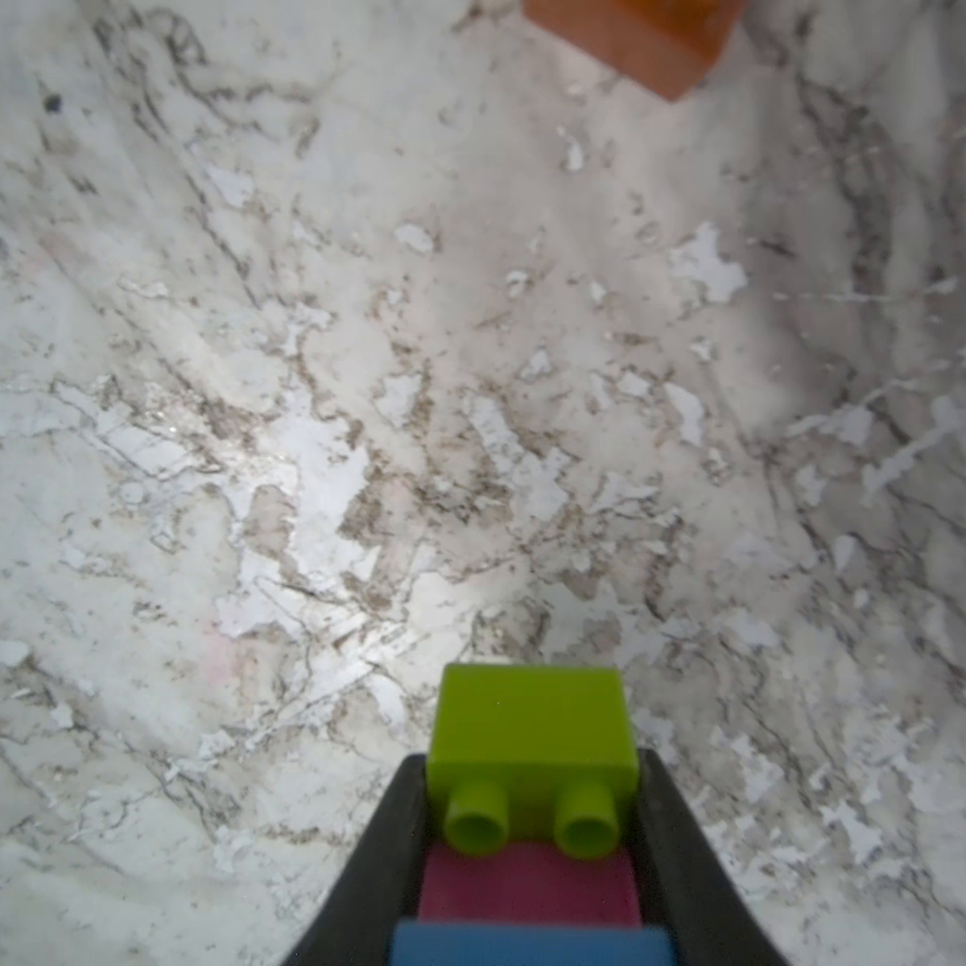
How far does the camera sit from the lime green brick? (in inches) A rough figure will do. Answer in JSON. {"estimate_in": 3}
